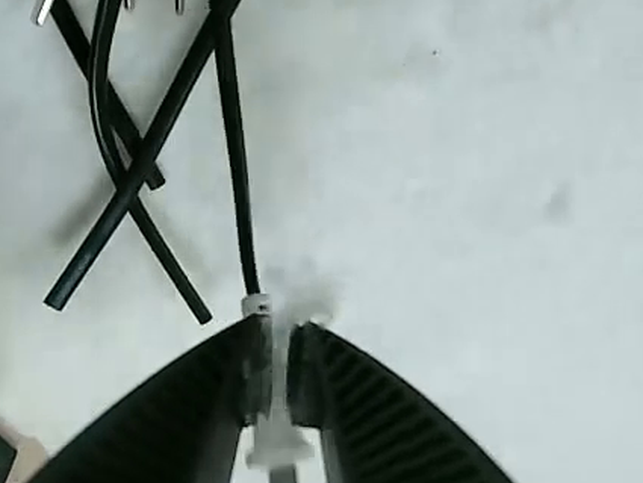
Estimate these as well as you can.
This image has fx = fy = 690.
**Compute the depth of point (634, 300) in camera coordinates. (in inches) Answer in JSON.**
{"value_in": 9.1}

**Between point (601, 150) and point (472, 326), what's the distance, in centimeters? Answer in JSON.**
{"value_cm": 6.7}

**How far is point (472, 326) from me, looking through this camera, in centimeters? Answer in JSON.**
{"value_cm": 22.5}

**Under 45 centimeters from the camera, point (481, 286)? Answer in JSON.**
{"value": true}

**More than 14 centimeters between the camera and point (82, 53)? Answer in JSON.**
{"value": true}

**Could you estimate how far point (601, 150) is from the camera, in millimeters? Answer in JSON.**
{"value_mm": 208}

